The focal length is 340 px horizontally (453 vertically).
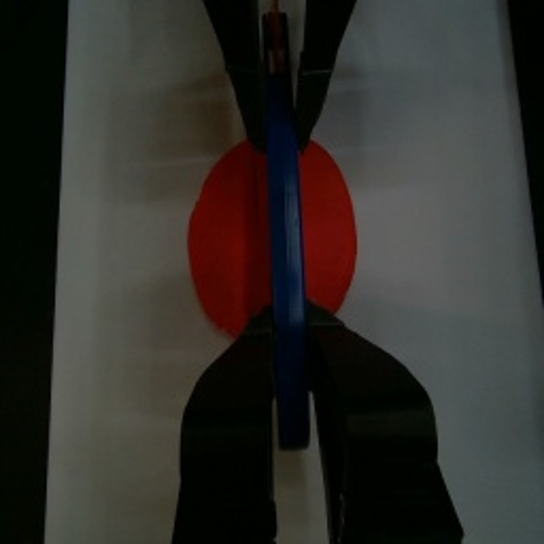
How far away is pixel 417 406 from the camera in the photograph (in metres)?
0.07

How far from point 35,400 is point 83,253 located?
68 millimetres

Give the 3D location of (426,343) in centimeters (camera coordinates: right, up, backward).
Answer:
(8.1, -2.9, -17.7)

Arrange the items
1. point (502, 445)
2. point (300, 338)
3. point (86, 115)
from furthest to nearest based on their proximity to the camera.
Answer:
point (86, 115)
point (502, 445)
point (300, 338)

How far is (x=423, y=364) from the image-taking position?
175mm

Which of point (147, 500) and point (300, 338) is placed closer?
point (300, 338)

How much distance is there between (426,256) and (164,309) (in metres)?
0.15

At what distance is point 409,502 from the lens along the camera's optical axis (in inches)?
2.66

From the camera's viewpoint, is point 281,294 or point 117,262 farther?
point 117,262

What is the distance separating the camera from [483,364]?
0.17m

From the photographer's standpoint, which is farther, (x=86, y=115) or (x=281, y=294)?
(x=86, y=115)

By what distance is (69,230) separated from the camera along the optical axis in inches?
8.10

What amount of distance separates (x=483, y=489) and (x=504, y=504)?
0.01m

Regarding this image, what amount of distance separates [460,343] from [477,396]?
21mm

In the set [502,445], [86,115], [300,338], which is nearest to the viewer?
[300,338]

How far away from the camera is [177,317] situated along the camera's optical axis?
0.625 ft

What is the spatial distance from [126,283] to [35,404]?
0.07 metres

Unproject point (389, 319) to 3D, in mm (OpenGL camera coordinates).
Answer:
(63, -20, -180)

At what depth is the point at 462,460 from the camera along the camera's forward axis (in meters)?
0.17

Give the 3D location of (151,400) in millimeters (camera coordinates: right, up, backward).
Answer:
(-68, -54, -184)

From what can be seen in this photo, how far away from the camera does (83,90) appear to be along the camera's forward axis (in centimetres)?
21.9

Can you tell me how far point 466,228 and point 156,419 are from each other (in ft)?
0.62

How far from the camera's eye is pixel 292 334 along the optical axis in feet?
0.38
